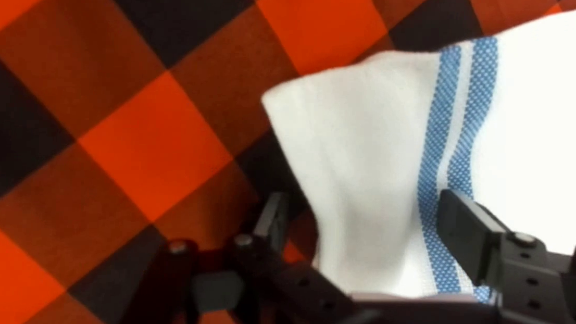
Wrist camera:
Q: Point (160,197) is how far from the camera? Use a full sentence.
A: The z-distance from the camera to point (160,197) is 15.1 centimetres.
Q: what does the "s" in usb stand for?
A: serial
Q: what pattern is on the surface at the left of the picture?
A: checks, like buffalo plaid
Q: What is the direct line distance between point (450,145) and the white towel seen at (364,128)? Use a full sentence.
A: The segment joining point (450,145) and the white towel seen at (364,128) has a length of 3.7 centimetres.
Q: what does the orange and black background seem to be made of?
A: fabric
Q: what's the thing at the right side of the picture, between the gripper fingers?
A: it's a white cloth with blue stripes, like a kitchen towel.
